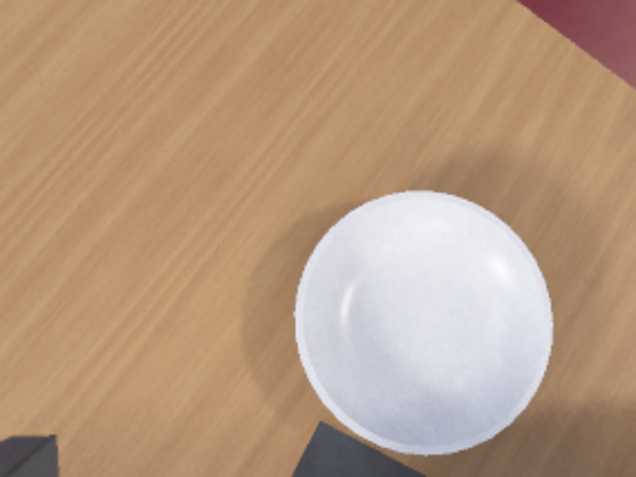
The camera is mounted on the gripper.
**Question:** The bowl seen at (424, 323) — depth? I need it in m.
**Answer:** 0.310

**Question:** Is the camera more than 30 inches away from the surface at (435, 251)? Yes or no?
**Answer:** no

